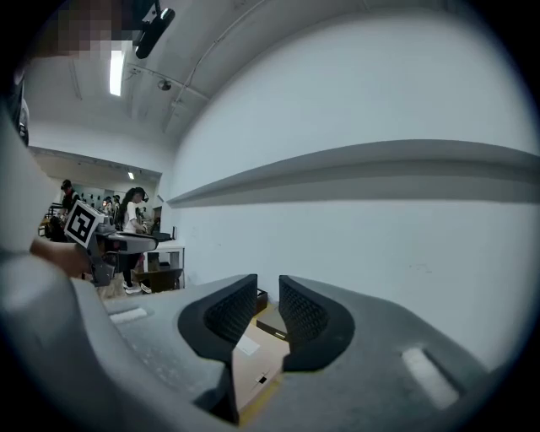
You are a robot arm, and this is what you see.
which of the spot at pixel [204, 119] and the spot at pixel [313, 296] does the camera see from farther away
Answer in a sentence. Answer: Comparing the spot at pixel [204, 119] with the spot at pixel [313, 296], the object at greater depth is the spot at pixel [204, 119].
please estimate depth for the spot at pixel [366, 200]
(in centimeters) Answer in a sentence. Answer: The camera sees the spot at pixel [366, 200] at a depth of 44.8 centimetres.
So how far away from us is the spot at pixel [287, 145] in this picture? (in centimeters) Answer in a sentence. Answer: Seen from the camera, the spot at pixel [287, 145] lies at a depth of 51.6 centimetres.
I need to know: is the spot at pixel [241, 245] over 110 centimetres from the camera? Write 1 for yes and 0 for no. Answer: 0
Guess how far the spot at pixel [210, 240] is from the lens. (in centimeters) Answer in a sentence. Answer: The depth of the spot at pixel [210, 240] is 116.0 centimetres.
